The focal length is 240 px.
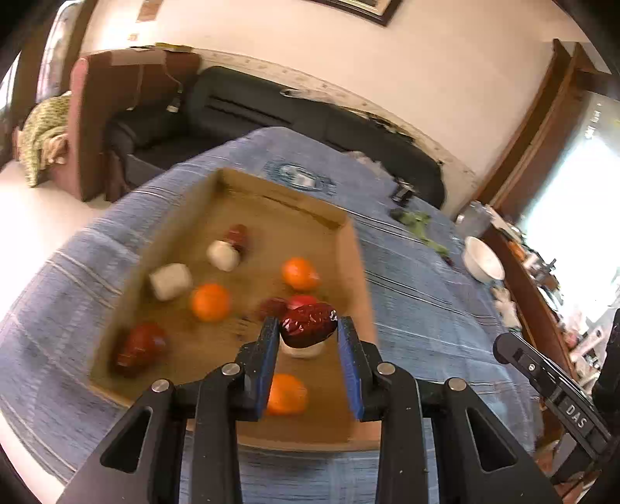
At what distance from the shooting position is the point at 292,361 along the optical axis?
19.1cm

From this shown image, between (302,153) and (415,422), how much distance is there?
2.036ft

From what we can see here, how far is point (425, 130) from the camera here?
4.372ft

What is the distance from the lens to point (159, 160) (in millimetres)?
924

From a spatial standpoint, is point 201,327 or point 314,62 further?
point 314,62

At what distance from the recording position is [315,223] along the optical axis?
1.150ft

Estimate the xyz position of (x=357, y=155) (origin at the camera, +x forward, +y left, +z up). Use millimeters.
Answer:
(1099, -243, 532)

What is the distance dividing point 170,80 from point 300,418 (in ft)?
5.718

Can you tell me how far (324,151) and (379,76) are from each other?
1105 millimetres

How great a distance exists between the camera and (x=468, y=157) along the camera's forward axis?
135.9 cm

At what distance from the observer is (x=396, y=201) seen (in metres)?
0.601

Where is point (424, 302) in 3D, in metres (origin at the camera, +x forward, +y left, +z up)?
(0.346, -0.184, -0.066)

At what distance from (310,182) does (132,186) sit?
1110mm

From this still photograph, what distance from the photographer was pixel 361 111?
4.281 feet

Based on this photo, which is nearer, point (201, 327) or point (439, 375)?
point (201, 327)

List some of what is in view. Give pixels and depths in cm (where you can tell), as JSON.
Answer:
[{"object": "shallow cardboard tray", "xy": [358, 264], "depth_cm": 27.6}, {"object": "wrinkled red date", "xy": [308, 324], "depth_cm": 11.6}, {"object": "red tomato", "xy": [306, 299]}]

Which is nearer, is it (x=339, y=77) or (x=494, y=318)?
(x=494, y=318)

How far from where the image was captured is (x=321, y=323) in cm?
11.8
